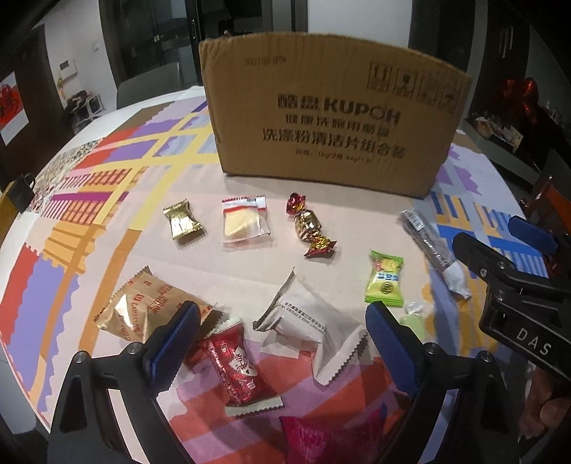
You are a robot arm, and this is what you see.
Work out how far the surface at [137, 216] is from the camera's viewpoint.

approximately 8.3 inches

How far away does the red wrapper seen at [239, 368] sit from the point where this was shot?

approximately 4.4 inches

Looking at this photo, what's the depth of the surface at [221, 321]?

approximately 5.7 inches

Is the surface at [104, 192] farther from the camera than the surface at [292, 267], or is it the other way around?

the surface at [104, 192]

